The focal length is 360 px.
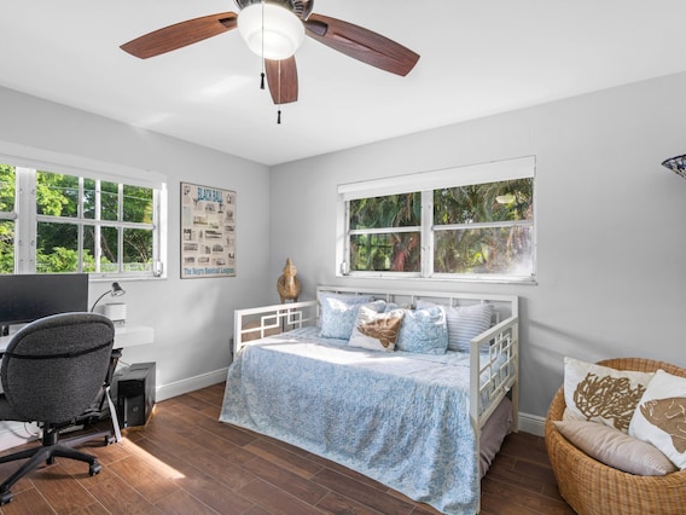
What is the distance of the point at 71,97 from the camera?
2.57 m

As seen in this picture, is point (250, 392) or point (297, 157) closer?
point (250, 392)

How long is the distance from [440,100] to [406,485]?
7.94 feet

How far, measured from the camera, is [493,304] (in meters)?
2.77

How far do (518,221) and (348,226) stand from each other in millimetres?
1649

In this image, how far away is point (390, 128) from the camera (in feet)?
9.98

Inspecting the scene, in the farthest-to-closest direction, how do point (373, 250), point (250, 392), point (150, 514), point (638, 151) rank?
1. point (373, 250)
2. point (250, 392)
3. point (638, 151)
4. point (150, 514)

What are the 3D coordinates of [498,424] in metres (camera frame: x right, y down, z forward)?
(1.00, 1.07, 2.27)

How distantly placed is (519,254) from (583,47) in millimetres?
1408

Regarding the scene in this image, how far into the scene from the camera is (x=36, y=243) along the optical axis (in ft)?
8.74

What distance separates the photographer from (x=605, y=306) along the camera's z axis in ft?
7.56

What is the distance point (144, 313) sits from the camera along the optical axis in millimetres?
3133

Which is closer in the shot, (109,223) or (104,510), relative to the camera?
(104,510)

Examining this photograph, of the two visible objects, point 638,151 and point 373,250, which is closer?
point 638,151

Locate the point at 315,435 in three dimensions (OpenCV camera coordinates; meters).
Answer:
(-0.18, 1.18, 2.38)

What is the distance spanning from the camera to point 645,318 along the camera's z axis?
7.15 ft

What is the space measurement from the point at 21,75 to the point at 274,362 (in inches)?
95.7

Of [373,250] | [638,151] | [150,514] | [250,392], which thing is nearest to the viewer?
[150,514]

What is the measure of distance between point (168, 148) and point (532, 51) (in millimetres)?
2955

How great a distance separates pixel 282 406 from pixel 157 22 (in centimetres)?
237

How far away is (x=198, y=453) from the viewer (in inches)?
92.6

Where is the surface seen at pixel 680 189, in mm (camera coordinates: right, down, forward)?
(2029, -410, 2089)

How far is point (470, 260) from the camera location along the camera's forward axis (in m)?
2.99
